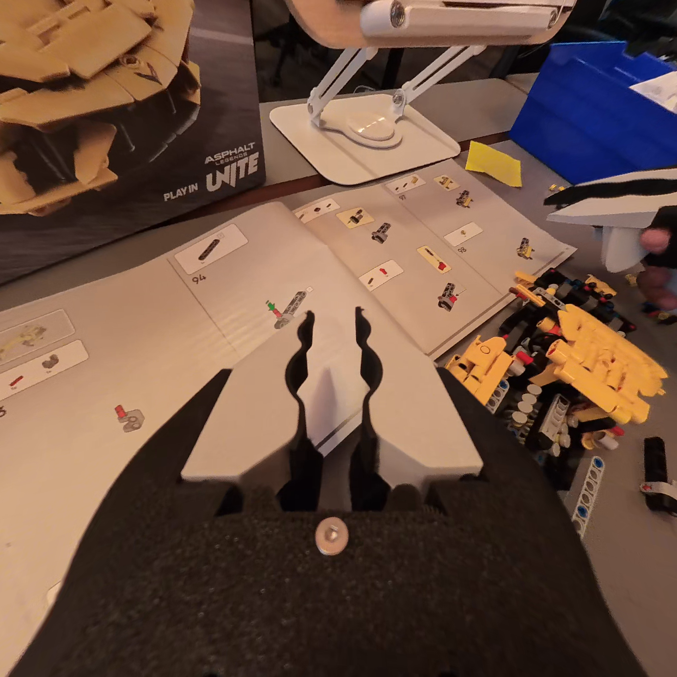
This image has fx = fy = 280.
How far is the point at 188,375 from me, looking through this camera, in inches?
7.2 in

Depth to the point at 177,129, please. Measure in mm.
206 mm

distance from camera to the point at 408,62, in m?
2.288 m

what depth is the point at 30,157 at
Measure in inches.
6.4 in

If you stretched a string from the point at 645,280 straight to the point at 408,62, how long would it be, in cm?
298.5 cm

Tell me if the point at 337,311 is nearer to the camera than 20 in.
yep

